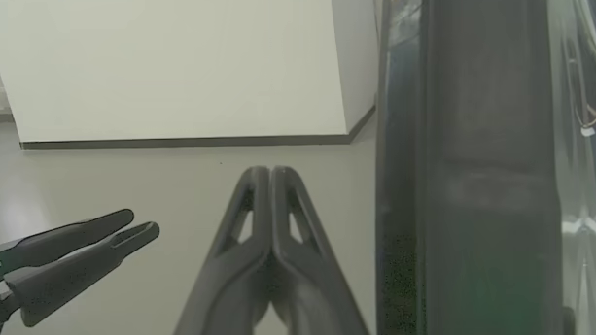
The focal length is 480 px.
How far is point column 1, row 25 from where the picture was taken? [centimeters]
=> 219.2 centimeters
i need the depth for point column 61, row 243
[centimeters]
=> 28.2 centimeters
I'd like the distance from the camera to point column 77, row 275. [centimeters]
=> 27.3 centimeters
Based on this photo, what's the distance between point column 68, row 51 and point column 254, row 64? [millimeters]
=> 974 millimeters
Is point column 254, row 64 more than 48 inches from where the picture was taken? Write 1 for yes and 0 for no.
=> 1
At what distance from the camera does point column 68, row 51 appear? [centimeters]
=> 217.1 centimeters
